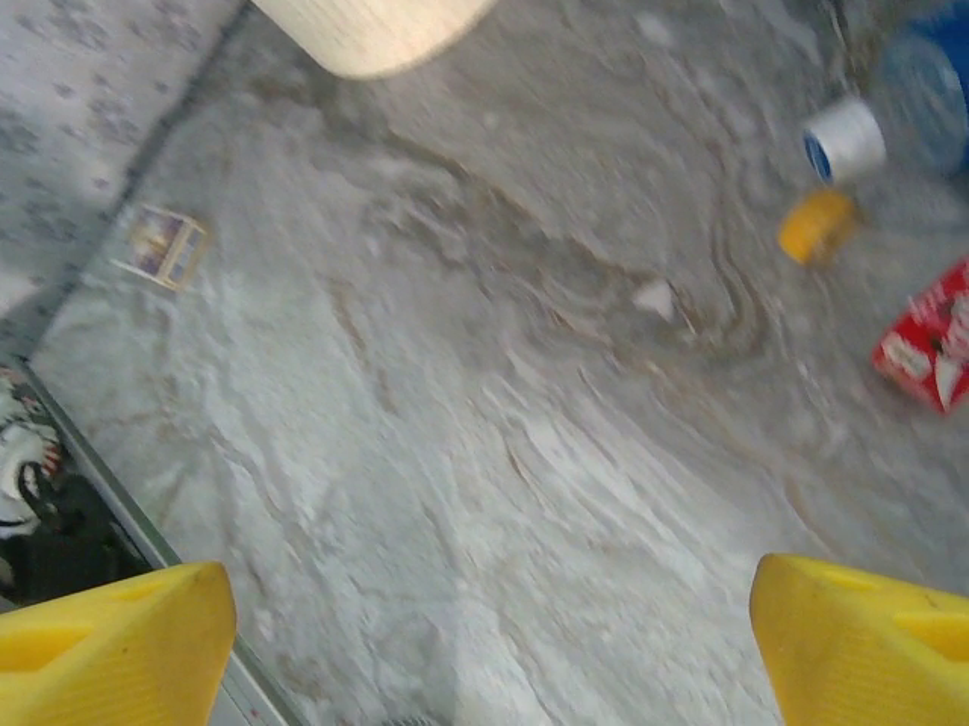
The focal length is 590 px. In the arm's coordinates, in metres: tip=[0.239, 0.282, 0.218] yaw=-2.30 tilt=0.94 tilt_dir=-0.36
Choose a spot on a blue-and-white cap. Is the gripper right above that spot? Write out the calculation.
Blue-and-white cap: at (844, 139)
Where the gripper would land: (695, 604)
Gap right in the picture ≈ 0.096 m
Gap up in the picture ≈ 0.176 m
Picture right, in the arm's axes = (cos(yaw), sin(yaw)) = (cos(-2.30), sin(-2.30)) = (-0.666, -0.746)
Picture up, in the arm's axes = (-sin(yaw), cos(yaw)) = (0.746, -0.666)
Move = gap right · picture right + gap up · picture up = 0.096 · (-0.666, -0.746) + 0.176 · (0.746, -0.666) = (0.067, -0.189) m
Goal = tip + move = (0.239, 0.282) + (0.067, -0.189) = (0.306, 0.093) m
Length of the move = √(0.067² + (-0.189)²) = 0.201 m
Lined up (within 0.02 m)? 0.201 ≥ 0.02, so no
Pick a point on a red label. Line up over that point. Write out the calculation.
Red label: at (927, 341)
Where the gripper would land: (695, 604)
Gap right in the picture ≈ 0.099 m
Gap up in the picture ≈ 0.080 m
Picture right, in the arm's axes = (cos(yaw), sin(yaw)) = (cos(-2.30), sin(-2.30)) = (-0.666, -0.746)
Picture up, in the arm's axes = (-sin(yaw), cos(yaw)) = (0.746, -0.666)
Move = gap right · picture right + gap up · picture up = 0.099 · (-0.666, -0.746) + 0.080 · (0.746, -0.666) = (-0.006, -0.127) m
Goal = tip + move = (0.239, 0.282) + (-0.006, -0.127) = (0.233, 0.155) m
Length of the move = √((-0.006)² + (-0.127)²) = 0.127 m
Already lined up (within 0.02 m)? 0.127 ≥ 0.02, so no
